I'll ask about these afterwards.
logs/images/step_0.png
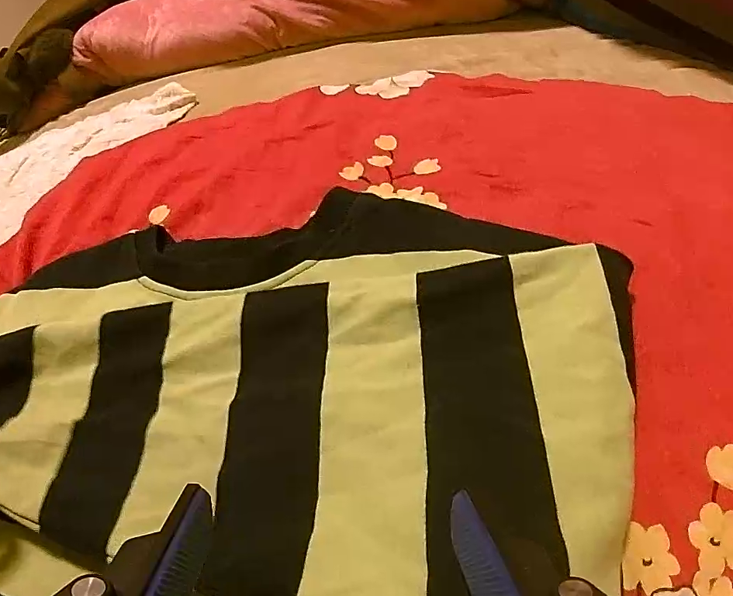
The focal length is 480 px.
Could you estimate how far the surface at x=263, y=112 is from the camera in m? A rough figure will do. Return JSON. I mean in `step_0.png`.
{"estimate_m": 0.42}
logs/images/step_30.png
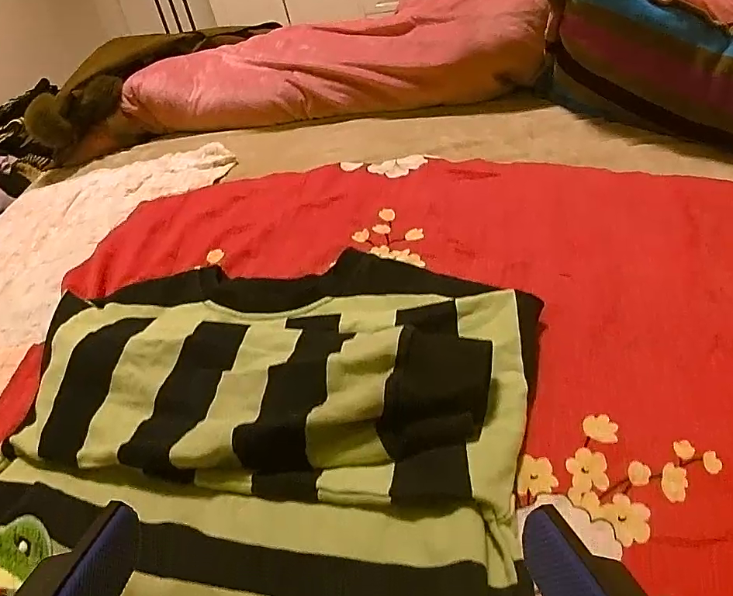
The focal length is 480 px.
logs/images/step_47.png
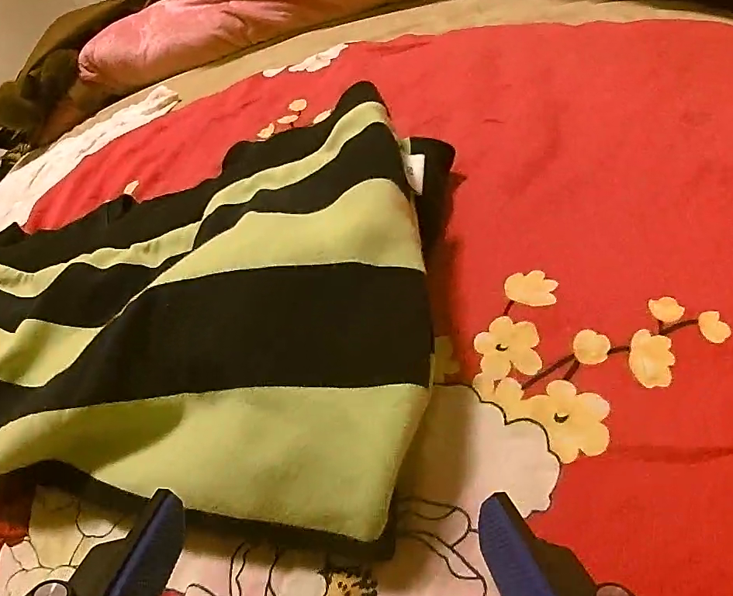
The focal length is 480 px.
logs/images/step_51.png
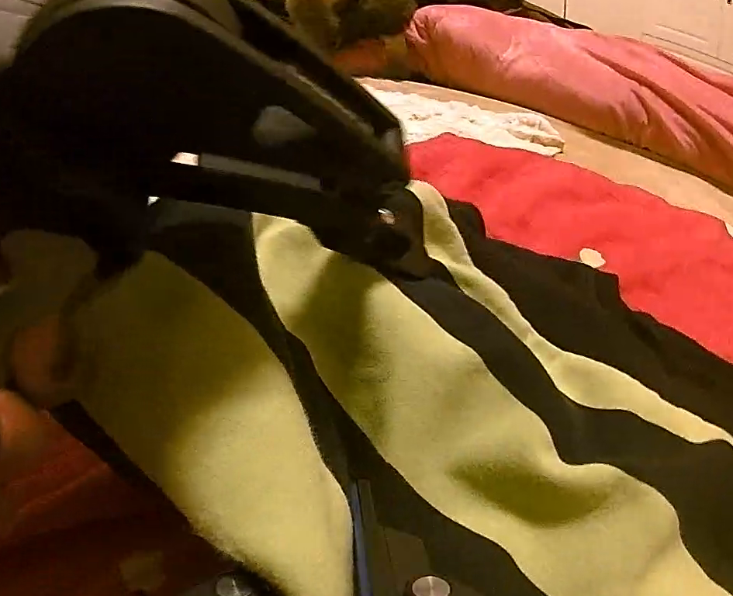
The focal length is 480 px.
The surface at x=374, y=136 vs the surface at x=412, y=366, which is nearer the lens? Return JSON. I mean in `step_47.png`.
{"estimate": "surface at x=412, y=366"}
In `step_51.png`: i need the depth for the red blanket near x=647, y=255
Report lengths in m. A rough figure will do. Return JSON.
{"estimate_m": 0.29}
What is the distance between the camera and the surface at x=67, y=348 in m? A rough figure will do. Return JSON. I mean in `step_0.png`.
{"estimate_m": 0.22}
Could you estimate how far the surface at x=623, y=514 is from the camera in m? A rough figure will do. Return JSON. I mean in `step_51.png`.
{"estimate_m": 0.11}
